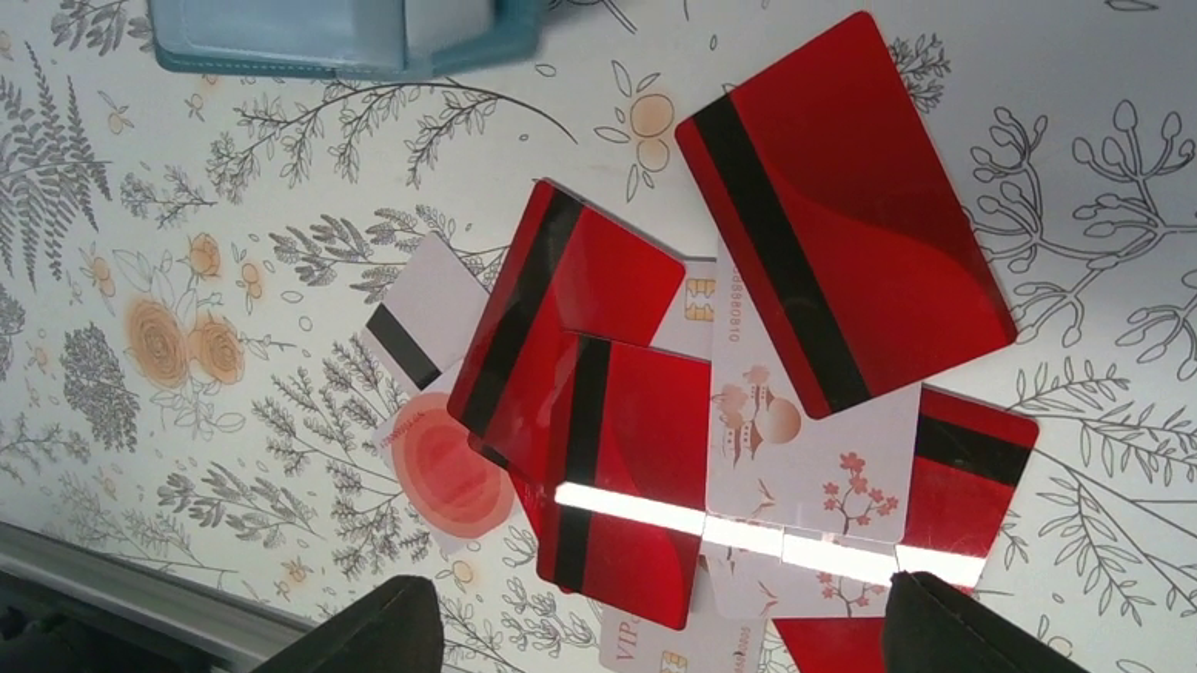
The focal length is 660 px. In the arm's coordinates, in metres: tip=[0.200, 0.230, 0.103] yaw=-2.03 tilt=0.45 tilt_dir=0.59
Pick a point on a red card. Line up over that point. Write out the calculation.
Red card: at (818, 173)
Where the gripper would land: (806, 428)
Error right in the image ~ 0.001 m
Error up in the image ~ 0.065 m
Image right, in the arm's axes = (cos(yaw), sin(yaw)) = (cos(-2.03), sin(-2.03)) = (-0.443, -0.896)
Image up, in the arm's axes = (-sin(yaw), cos(yaw)) = (0.896, -0.443)
Move = error right * image right + error up * image up = 0.001 * (-0.443, -0.896) + 0.065 * (0.896, -0.443) = (0.058, -0.030) m
Target = tip + move = (0.200, 0.230) + (0.058, -0.030) = (0.258, 0.200) m
Distance to move = sqrt(0.058**2 + (-0.030)**2) = 0.065 m
Lined up to begin with (within 0.02 m)? 0.065 >= 0.02, so no
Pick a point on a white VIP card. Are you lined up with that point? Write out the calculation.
White VIP card: at (695, 662)
Where the gripper would land: (806, 428)
Error right in the image ~ -0.034 m
Error up in the image ~ -0.085 m
Image right, in the arm's axes = (cos(yaw), sin(yaw)) = (cos(-2.03), sin(-2.03)) = (-0.443, -0.896)
Image up, in the arm's axes = (-sin(yaw), cos(yaw)) = (0.896, -0.443)
Move = error right * image right + error up * image up = -0.034 * (-0.443, -0.896) + (-0.085) * (0.896, -0.443) = (-0.061, 0.068) m
Target = tip + move = (0.200, 0.230) + (-0.061, 0.068) = (0.139, 0.298) m
Distance to move = sqrt((-0.061)**2 + 0.068**2) = 0.091 m
Lined up (within 0.02 m)? 0.091 >= 0.02, so no
